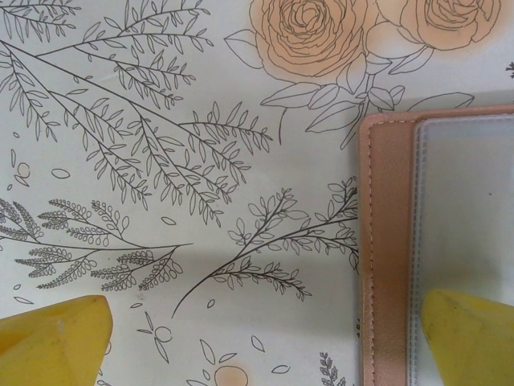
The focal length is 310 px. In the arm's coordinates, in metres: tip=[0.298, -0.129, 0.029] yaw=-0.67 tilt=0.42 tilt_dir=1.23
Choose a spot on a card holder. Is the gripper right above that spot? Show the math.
Card holder: pixel (389, 150)
Spot straight below the gripper: (271, 288)
Offset right in the picture ~ 0.037 m
Offset up in the picture ~ 0.046 m
Picture right, in the arm's axes = (cos(yaw), sin(yaw)) = (cos(-0.67), sin(-0.67)) = (0.784, -0.621)
Picture up, in the arm's axes = (-sin(yaw), cos(yaw)) = (0.621, 0.784)
Move = offset right * picture right + offset up * picture up = 0.037 * (0.784, -0.621) + 0.046 * (0.621, 0.784) = (0.058, 0.013) m
New position = tip + move = (0.298, -0.129) + (0.058, 0.013) = (0.356, -0.116) m
Distance to move = sqrt(0.058**2 + 0.013**2) = 0.059 m
Lined up (within 0.02 m)? 0.059 >= 0.02, so no
